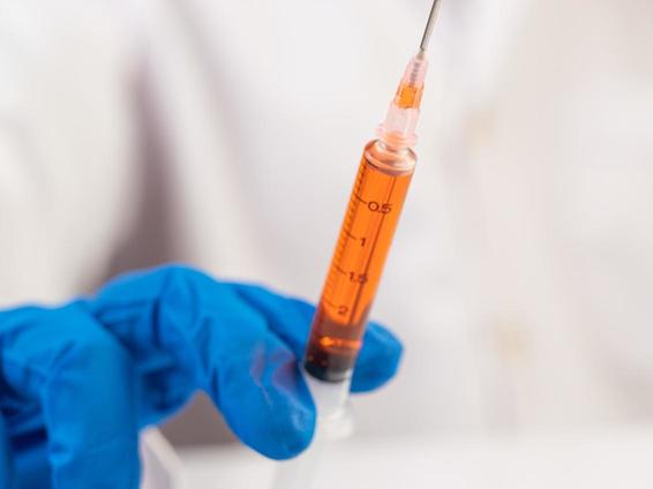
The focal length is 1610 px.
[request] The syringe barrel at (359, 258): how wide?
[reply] 0.3 inches.
